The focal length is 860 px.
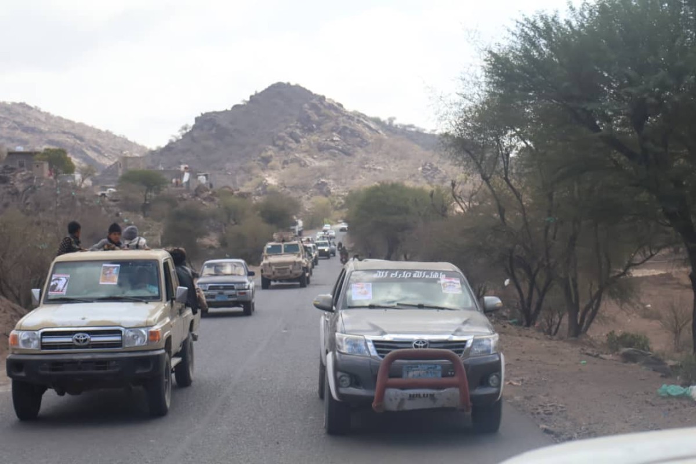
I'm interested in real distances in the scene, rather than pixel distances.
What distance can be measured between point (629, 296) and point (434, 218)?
2259cm

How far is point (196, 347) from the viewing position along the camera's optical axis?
17000mm

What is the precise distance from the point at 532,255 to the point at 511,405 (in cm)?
1744

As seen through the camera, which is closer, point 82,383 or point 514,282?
point 82,383

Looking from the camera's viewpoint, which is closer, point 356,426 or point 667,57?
point 356,426

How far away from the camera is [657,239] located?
22266 mm

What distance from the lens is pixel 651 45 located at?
1420cm

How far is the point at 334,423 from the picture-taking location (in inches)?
340

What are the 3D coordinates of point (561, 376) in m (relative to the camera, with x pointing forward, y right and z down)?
(12.60, 3.11, 2.11)

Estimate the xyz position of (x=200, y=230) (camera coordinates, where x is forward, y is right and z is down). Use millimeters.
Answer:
(77938, -13287, -131)

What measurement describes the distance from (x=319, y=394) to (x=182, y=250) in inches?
119

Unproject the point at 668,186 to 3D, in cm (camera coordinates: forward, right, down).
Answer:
(1473, 547, -78)

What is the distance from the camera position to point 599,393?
10.8 m

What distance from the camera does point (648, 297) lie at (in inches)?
1801

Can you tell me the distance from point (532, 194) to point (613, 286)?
5.30 m

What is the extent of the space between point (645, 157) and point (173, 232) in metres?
61.0

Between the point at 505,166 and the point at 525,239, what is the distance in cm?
261

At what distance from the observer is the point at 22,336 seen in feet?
30.0

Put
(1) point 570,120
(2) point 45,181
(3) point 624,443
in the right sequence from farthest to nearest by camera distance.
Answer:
(2) point 45,181 → (1) point 570,120 → (3) point 624,443

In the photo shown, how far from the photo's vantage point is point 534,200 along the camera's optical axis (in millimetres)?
26125

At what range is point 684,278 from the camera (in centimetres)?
4616

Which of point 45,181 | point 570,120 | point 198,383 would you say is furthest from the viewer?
point 45,181
